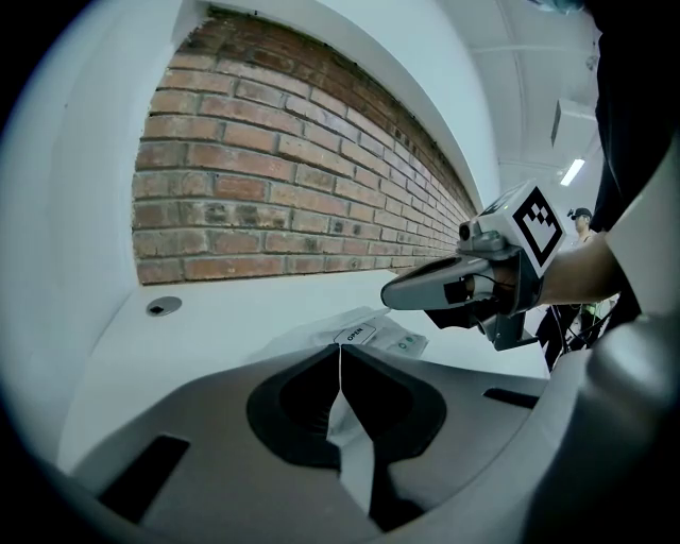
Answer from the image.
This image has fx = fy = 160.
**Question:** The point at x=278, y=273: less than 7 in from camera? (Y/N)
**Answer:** N

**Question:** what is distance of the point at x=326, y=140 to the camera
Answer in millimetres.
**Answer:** 370 mm

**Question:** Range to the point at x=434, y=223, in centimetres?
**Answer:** 92.6 cm

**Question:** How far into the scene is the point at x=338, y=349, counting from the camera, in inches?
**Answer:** 3.9 in

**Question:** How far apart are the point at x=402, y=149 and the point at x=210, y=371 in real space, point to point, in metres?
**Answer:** 0.846 m

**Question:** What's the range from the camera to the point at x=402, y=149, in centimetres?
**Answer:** 55.2 cm

